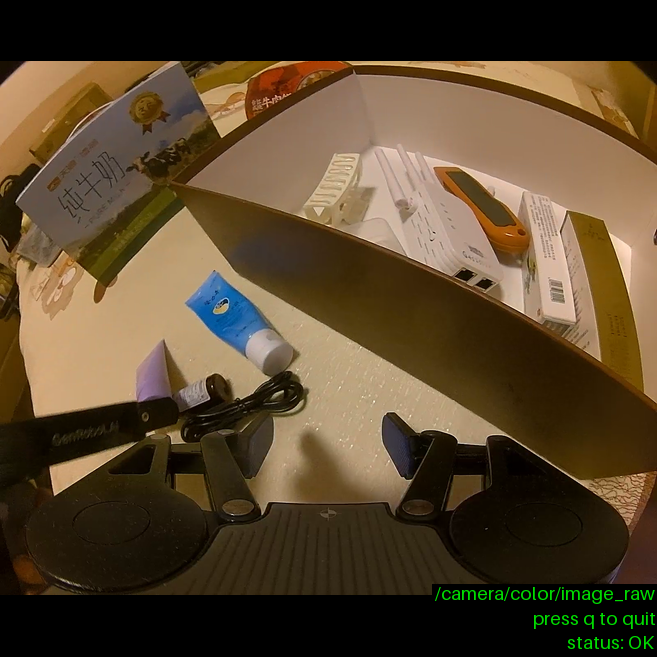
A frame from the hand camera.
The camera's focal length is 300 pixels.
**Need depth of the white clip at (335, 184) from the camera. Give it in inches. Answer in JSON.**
{"answer_in": 9.4}

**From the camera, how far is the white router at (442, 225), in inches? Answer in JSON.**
{"answer_in": 7.0}

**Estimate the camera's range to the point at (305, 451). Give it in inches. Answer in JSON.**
{"answer_in": 7.8}

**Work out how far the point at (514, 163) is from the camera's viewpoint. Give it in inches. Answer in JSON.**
{"answer_in": 8.9}

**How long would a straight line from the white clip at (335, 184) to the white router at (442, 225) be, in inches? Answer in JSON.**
{"answer_in": 4.3}

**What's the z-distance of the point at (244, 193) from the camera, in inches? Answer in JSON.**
{"answer_in": 9.4}

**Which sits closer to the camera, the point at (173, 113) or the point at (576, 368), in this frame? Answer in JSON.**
{"answer": "point at (576, 368)"}

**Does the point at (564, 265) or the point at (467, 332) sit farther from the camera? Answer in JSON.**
{"answer": "point at (564, 265)"}

